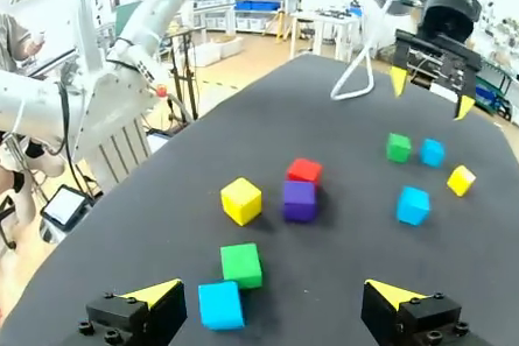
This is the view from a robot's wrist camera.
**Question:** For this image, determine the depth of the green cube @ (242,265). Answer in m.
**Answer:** The green cube @ (242,265) sits about 0.191 m away.

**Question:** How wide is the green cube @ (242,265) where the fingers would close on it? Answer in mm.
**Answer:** 32 mm, roughly.

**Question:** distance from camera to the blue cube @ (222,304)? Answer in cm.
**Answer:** Somewhere near 16.7 cm.

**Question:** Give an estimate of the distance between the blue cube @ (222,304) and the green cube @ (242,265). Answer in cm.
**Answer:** I get 3.7 cm.

